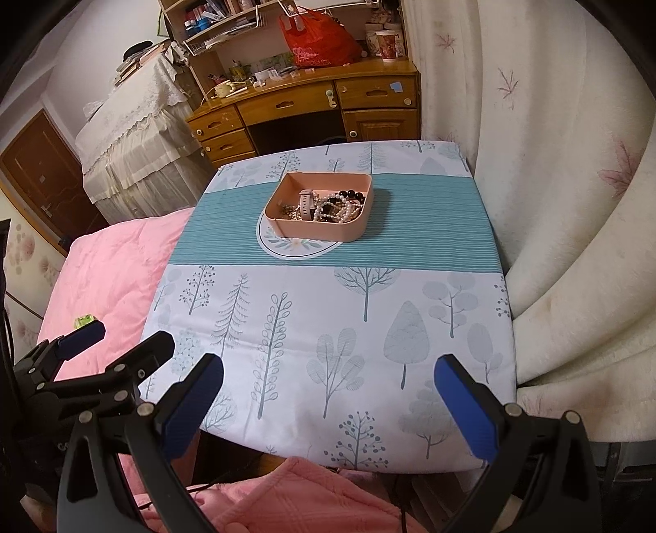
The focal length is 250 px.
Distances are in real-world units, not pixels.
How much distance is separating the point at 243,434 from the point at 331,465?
0.426ft

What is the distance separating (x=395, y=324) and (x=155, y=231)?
3.126 ft

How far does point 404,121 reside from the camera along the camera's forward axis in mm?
911

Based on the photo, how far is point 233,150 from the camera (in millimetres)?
1189

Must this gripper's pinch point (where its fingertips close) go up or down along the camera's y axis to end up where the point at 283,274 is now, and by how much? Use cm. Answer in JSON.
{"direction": "up", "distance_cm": 4.8}

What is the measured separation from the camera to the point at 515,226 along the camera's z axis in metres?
0.302

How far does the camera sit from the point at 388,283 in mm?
356

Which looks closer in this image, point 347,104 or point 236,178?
point 236,178

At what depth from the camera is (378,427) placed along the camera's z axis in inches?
10.36

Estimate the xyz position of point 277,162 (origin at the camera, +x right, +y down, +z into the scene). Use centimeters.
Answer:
(-13.3, -30.8, 58.5)

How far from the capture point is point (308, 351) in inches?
13.05

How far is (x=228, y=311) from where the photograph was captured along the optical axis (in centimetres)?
39.3

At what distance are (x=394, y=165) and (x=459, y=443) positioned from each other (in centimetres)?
51.7

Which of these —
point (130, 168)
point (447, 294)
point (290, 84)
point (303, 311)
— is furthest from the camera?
point (130, 168)

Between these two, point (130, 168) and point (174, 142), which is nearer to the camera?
point (174, 142)

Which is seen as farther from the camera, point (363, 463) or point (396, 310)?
point (396, 310)

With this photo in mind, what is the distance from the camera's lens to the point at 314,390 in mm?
303

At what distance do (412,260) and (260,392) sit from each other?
294 millimetres

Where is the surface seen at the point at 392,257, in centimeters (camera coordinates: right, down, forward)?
(9.7, -3.7, 37.5)

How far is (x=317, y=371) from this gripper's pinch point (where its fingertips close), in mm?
204

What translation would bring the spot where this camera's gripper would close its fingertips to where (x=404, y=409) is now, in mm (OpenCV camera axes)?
(91, 118, 138)

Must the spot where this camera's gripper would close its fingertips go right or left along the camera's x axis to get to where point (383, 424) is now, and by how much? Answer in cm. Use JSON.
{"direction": "right", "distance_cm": 6.4}

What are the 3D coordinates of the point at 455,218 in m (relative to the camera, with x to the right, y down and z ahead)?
(0.219, -0.109, 0.385)

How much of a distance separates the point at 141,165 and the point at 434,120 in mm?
1658

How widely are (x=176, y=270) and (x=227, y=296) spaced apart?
178 mm

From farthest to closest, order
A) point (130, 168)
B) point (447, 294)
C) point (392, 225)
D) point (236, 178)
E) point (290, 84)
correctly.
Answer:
1. point (130, 168)
2. point (290, 84)
3. point (236, 178)
4. point (392, 225)
5. point (447, 294)

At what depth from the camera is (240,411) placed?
306 millimetres
